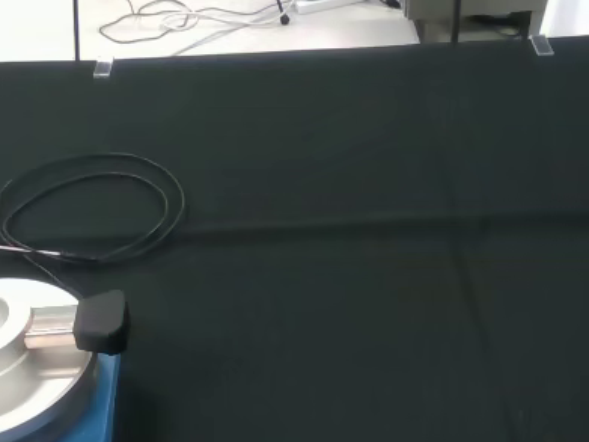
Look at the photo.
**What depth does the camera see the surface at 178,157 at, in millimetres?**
905 millimetres.

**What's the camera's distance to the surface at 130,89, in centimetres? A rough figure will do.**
102 centimetres.

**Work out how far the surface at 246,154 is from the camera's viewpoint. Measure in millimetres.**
908 millimetres.

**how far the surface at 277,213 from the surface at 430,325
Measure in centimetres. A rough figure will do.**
19 centimetres.

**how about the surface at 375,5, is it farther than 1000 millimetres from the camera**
Yes.

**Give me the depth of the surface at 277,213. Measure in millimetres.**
830 millimetres.

